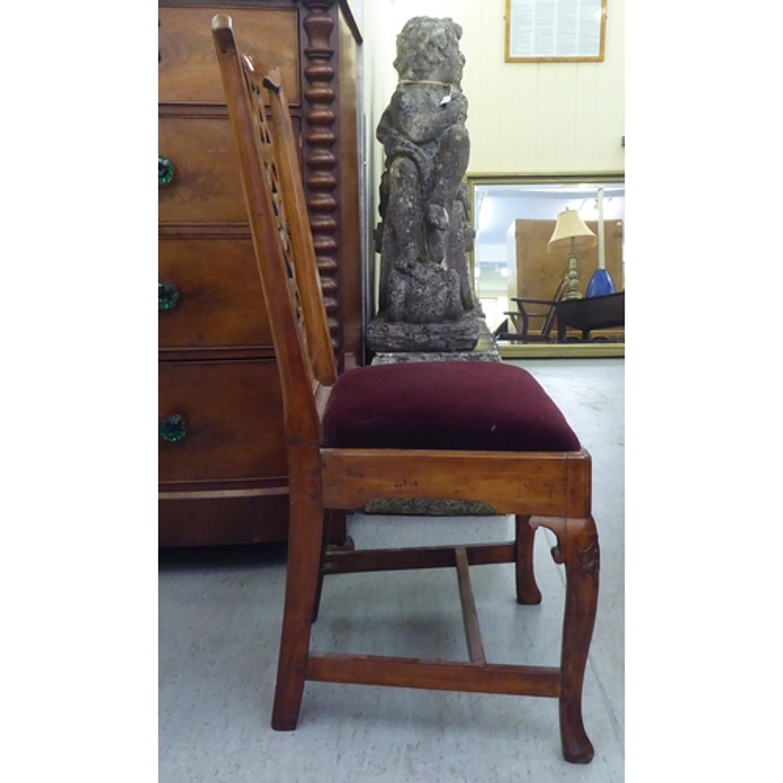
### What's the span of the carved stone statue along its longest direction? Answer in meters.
0.79

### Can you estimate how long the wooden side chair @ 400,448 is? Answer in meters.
1.09

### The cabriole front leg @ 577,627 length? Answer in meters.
0.31

